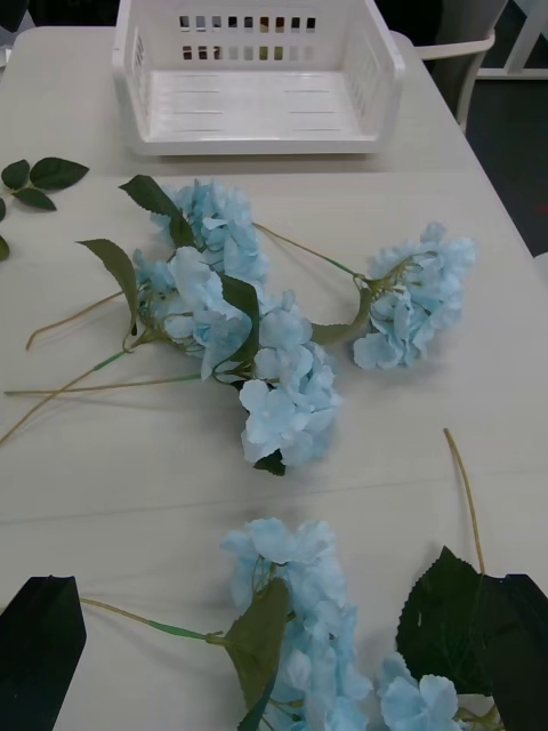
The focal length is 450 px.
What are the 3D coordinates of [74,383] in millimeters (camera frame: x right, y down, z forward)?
(-192, 16, 445)

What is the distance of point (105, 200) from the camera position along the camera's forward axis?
0.58 m

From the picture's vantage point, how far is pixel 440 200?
0.62 metres

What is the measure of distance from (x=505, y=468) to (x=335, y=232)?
33.9cm

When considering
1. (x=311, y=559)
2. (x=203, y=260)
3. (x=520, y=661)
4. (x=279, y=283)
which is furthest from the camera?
(x=279, y=283)

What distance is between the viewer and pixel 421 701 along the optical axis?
283 mm

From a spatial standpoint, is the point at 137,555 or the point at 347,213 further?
the point at 347,213

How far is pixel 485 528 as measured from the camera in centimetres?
39.4

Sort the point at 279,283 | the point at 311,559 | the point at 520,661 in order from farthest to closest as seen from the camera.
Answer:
1. the point at 279,283
2. the point at 311,559
3. the point at 520,661

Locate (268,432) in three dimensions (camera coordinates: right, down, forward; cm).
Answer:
(0.1, 5.0, 34.5)

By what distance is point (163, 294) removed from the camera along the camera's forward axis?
0.43m

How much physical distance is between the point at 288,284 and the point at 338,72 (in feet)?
1.59

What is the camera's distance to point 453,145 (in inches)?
27.17

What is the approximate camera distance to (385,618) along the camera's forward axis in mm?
353

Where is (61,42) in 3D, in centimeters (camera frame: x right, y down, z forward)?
(-36.8, -57.7, 79.0)

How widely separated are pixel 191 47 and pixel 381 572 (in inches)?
31.66

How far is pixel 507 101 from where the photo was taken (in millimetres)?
2189

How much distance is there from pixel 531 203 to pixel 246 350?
1884mm

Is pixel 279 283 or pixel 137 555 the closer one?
pixel 137 555

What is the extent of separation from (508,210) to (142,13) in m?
1.59

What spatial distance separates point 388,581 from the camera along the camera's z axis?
0.37m

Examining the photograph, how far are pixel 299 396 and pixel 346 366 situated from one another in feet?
0.45

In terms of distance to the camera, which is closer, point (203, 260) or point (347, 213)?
point (203, 260)
